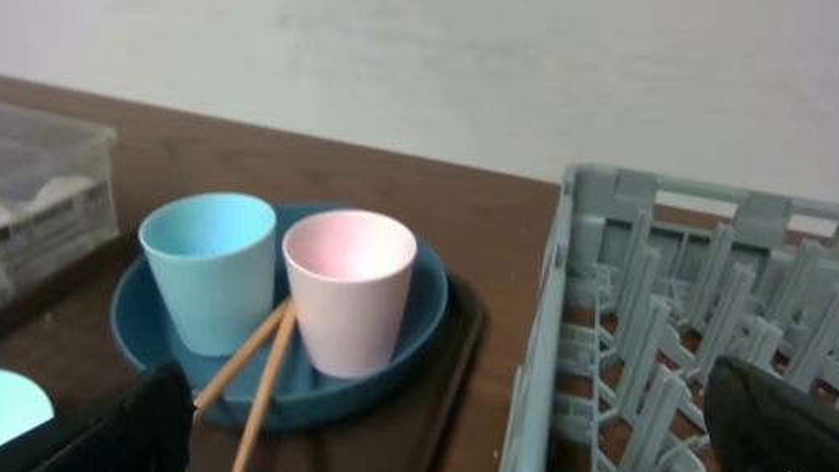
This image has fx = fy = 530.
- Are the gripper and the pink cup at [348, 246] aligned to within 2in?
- no
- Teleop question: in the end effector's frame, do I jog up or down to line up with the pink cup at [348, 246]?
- You'd move down.
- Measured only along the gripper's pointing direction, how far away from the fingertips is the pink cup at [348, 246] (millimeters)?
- Close to 222mm.
